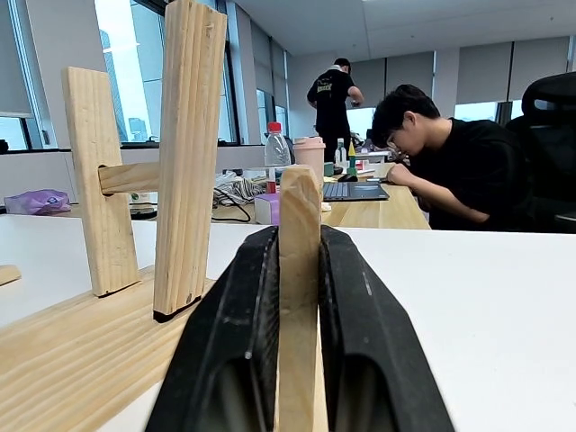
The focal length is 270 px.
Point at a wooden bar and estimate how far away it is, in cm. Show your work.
Pixel: (106, 222)
Opposite edges: (84, 70), (116, 290)
Apparent span = sqrt((116 - 84)^2 + (290 - 70)^2) = 222 px
Physical span: about 19.7 cm
Depth = focal length * physical span / apparent span = 270 * 19.7 / 222 = 24.0 cm
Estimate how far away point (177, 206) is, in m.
0.187
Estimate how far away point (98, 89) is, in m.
0.243
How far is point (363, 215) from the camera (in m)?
0.606
